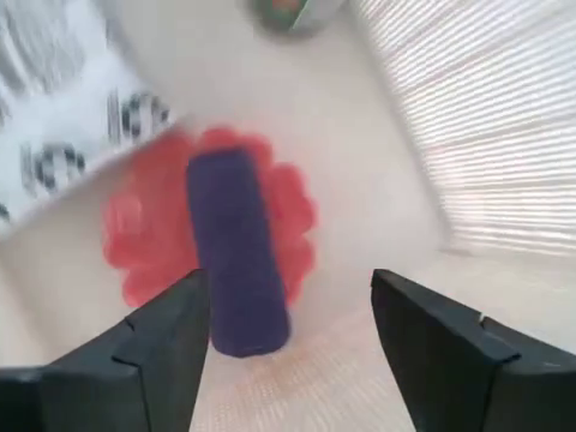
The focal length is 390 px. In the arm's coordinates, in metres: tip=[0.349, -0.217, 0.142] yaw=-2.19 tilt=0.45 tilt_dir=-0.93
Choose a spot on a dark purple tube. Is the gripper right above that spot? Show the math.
Dark purple tube: at (234, 250)
Where the gripper would land: (252, 262)
Gap right in the image ≈ -0.010 m
Gap up in the image ≈ 0.007 m
Image right, in the arm's axes = (cos(yaw), sin(yaw)) = (cos(-2.19), sin(-2.19)) = (-0.580, -0.814)
Image up, in the arm's axes = (-sin(yaw), cos(yaw)) = (0.814, -0.580)
Move = gap right * image right + gap up * image up = -0.010 * (-0.580, -0.814) + 0.007 * (0.814, -0.580) = (0.011, 0.004) m
New position = tip + move = (0.349, -0.217) + (0.011, 0.004) = (0.360, -0.213) m
Length of the move = sqrt(0.011^2 + 0.004^2) = 0.012 m
Lined up (within 0.02 m)? 0.012 < 0.02, so yes
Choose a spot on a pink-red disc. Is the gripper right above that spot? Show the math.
Pink-red disc: at (138, 228)
Where the gripper would land: (252, 262)
Gap right in the image ≈ -0.064 m
Gap up in the image ≈ 0.019 m
Image right, in the arm's axes = (cos(yaw), sin(yaw)) = (cos(-2.19), sin(-2.19)) = (-0.580, -0.814)
Image up, in the arm's axes = (-sin(yaw), cos(yaw)) = (0.814, -0.580)
Move = gap right * image right + gap up * image up = -0.064 * (-0.580, -0.814) + 0.019 * (0.814, -0.580) = (0.053, 0.041) m
New position = tip + move = (0.349, -0.217) + (0.053, 0.041) = (0.402, -0.176) m
Length of the move = sqrt(0.053^2 + 0.041^2) = 0.067 m
Lined up (within 0.02 m)? 0.067 >= 0.02, so no
